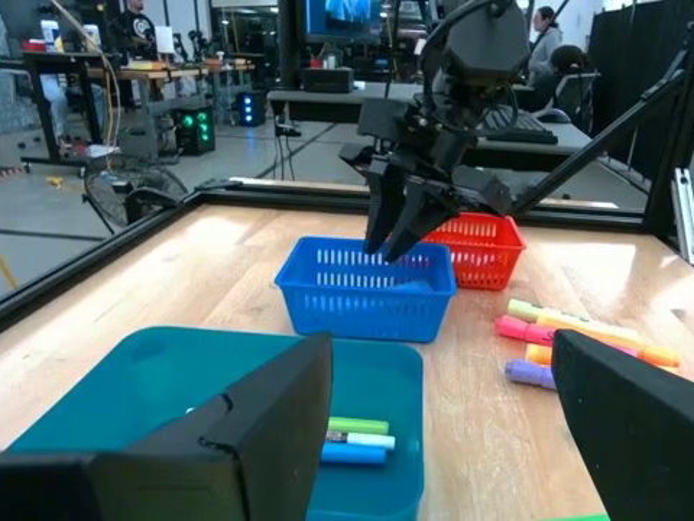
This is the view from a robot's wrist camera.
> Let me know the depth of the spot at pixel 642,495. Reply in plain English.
The estimated depth of the spot at pixel 642,495 from the camera is 6.9 cm.
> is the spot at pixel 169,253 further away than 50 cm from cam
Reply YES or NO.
YES
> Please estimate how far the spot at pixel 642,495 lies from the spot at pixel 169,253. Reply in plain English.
The straight-line distance between the spot at pixel 642,495 and the spot at pixel 169,253 is 59.8 cm.
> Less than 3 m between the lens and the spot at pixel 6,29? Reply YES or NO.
NO
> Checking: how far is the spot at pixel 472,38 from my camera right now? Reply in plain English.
From where the picture was taken, the spot at pixel 472,38 is about 34.7 cm away.
